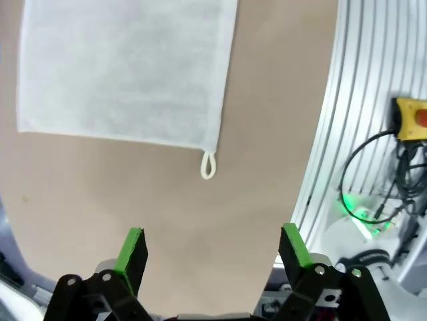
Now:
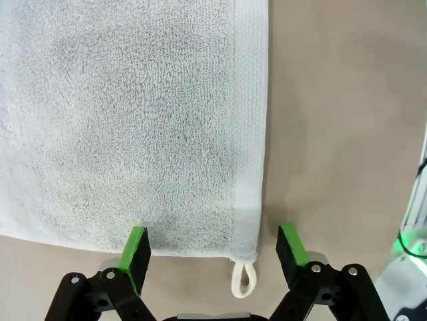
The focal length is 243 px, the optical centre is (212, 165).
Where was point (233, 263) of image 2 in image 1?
[203, 152]
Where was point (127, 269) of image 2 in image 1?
on the gripper
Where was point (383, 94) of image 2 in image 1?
[291, 72]
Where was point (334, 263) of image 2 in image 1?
[263, 167]
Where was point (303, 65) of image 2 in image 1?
[246, 54]
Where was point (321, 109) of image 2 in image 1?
[253, 75]
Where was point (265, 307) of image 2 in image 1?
[220, 193]
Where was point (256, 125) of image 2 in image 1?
[221, 79]
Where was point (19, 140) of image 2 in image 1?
[100, 72]
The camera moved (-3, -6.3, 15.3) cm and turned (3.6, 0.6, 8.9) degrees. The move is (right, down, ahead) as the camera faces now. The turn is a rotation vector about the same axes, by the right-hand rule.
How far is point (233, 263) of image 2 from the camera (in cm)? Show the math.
In image 1: (203, 152)
Lens distortion: too large to triangulate
Depth by eye ≈ 15.9 cm
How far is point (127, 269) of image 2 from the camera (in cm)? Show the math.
In image 1: it moves with the camera, so can't triangulate
Depth by eye ≈ 9.9 cm
